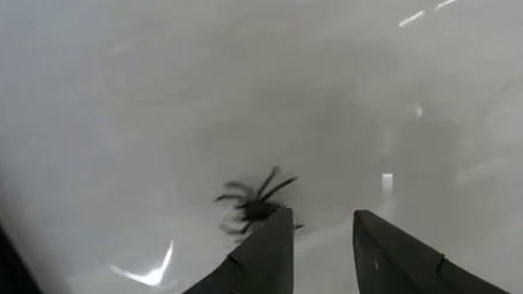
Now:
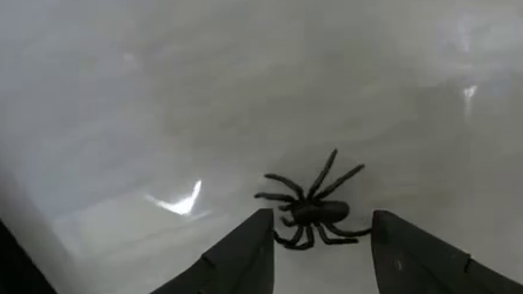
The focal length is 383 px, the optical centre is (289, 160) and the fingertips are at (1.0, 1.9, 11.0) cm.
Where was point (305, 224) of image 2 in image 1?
[254, 219]
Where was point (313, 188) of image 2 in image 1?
[260, 190]
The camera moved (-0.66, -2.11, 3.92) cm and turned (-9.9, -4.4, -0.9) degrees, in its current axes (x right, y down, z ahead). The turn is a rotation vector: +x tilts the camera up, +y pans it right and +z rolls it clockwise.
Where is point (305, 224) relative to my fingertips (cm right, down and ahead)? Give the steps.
Same point in image 1: (254, 219)
Lens distortion: small
With the camera's turn undone = (254, 219) rotated by (9.9, 4.4, 0.9) degrees = (283, 152)
Disparity in y = 152 - 224 = -72 px
Pixels from centre = 152 - 160 = -8 px
Depth = (focal length * move down - pixels from centre * move ahead) / disparity = (383 * (-2.11) - (-8) * 3.92) / (-72) = (-808.13 - (-31.36)) / (-72) = -776.77 / (-72) = 10.8 cm
Right of the camera = (x - centre x) * depth / focal length = (305 - 289) * 10.8 / 383 = 0.5 cm
Down from the camera = (y - centre y) * depth / focal length = (224 - 160) * 10.8 / 383 = 1.8 cm
From the fingertips = (right, down, depth) - fingertips = (0.5, 1.8, 10.8) - (1.0, 1.9, 11.0) = (-0.5, -0.1, -0.2) cm
Between the fingers? yes
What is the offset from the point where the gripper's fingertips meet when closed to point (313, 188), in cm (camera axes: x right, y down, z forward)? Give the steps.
Same point in image 1: (260, 190)
Lens distortion: small
With the camera's turn undone = (260, 190) rotated by (9.9, 4.4, 0.9) degrees = (290, 123)
Disparity in y = 123 - 188 = -65 px
Pixels from centre = 123 - 160 = -37 px
Depth = (focal length * move down - pixels from centre * move ahead) / disparity = (383 * (-2.11) - (-37) * 3.92) / (-65) = (-808.13 - (-145.04)) / (-65) = -663.09 / (-65) = 10.2 cm
Right of the camera = (x - centre x) * depth / focal length = (313 - 289) * 10.2 / 383 = 0.6 cm
Down from the camera = (y - centre y) * depth / focal length = (188 - 160) * 10.2 / 383 = 0.7 cm
From the fingertips = (right, down, depth) - fingertips = (0.6, 0.7, 10.2) - (1.0, 1.9, 11.0) = (-0.4, -1.2, -0.8) cm
Between the fingers? maybe
